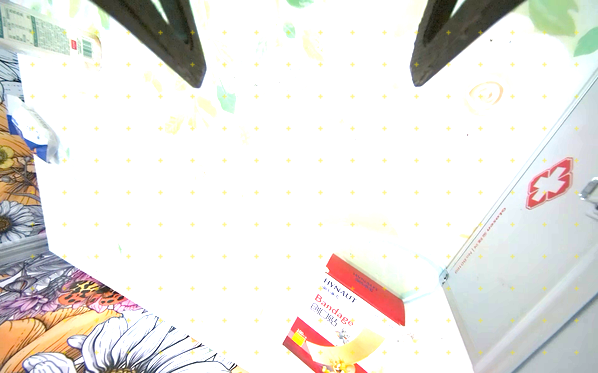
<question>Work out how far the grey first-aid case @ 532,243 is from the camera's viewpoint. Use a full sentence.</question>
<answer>Relative to the camera, the grey first-aid case @ 532,243 sits at a depth of 146 mm.</answer>
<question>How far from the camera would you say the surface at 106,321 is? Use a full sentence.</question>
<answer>In this image, the depth of the surface at 106,321 is roughly 447 mm.</answer>
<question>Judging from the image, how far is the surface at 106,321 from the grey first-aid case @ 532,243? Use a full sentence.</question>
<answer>A string stretched from the surface at 106,321 to the grey first-aid case @ 532,243 would measure 694 mm.</answer>
